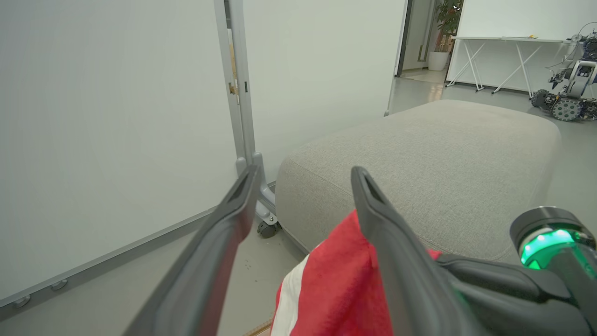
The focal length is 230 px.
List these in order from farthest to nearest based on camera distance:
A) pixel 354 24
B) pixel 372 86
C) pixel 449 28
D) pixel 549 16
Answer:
pixel 449 28 → pixel 549 16 → pixel 372 86 → pixel 354 24

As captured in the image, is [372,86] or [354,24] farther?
[372,86]

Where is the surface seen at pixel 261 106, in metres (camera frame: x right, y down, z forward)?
(-0.131, -0.196, 0.822)

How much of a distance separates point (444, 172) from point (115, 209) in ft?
2.77

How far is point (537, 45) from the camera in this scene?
8.582 feet

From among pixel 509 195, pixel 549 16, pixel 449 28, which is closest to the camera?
pixel 509 195

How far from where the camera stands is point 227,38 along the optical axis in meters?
0.67

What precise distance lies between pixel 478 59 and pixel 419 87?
0.86m

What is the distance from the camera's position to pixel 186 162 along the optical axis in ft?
2.34

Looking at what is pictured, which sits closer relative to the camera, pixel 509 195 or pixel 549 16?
pixel 509 195

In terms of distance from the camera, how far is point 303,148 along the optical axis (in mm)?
645

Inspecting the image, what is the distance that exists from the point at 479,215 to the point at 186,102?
73.9 cm

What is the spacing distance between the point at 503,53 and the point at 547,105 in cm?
110.0

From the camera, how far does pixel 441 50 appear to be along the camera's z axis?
14.691ft

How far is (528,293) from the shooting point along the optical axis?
0.10 meters

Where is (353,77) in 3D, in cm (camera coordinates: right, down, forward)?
(26.3, -40.5, 110.1)

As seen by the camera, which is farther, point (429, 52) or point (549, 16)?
point (429, 52)

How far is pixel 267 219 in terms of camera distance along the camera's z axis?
0.80m

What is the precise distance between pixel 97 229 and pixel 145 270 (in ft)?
0.61

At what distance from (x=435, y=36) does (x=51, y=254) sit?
230.71 inches

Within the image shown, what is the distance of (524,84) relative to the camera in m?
2.85

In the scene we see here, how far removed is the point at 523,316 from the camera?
0.285 ft

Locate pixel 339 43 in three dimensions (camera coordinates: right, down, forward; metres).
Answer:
(0.172, -0.499, 0.964)
